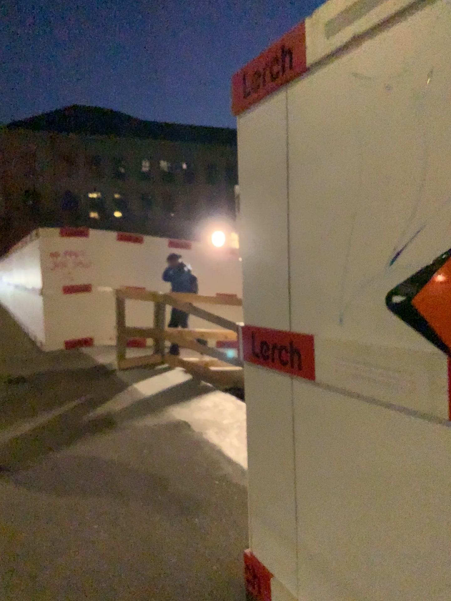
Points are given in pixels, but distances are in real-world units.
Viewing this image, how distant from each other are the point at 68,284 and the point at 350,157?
23.6 inches

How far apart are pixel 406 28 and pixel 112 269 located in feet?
2.45

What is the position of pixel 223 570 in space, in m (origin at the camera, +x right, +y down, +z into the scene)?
(-0.01, 1.20, 2.19)

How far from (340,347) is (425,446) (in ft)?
0.79

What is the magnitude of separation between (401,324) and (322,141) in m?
0.51

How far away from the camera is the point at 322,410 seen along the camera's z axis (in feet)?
3.27

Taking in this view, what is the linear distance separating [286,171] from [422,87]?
0.41 meters

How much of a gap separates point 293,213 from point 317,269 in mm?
123

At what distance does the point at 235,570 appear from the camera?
2.21 meters

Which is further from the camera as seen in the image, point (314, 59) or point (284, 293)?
point (284, 293)

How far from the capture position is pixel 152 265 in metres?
1.02

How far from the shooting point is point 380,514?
0.94m

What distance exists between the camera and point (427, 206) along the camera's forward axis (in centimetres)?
114

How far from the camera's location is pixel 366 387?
40.4 inches

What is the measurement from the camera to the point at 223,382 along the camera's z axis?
103 centimetres

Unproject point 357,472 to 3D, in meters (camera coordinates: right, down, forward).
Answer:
(0.25, 0.34, 0.95)

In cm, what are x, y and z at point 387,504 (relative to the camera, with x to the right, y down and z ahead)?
(31, 40, 95)

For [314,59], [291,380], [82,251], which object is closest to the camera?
[314,59]

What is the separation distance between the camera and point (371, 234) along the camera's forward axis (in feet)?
3.34

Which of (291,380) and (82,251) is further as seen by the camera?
(291,380)

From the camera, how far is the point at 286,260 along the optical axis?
103 cm

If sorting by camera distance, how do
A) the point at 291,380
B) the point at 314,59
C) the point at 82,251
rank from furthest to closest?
the point at 291,380 → the point at 82,251 → the point at 314,59
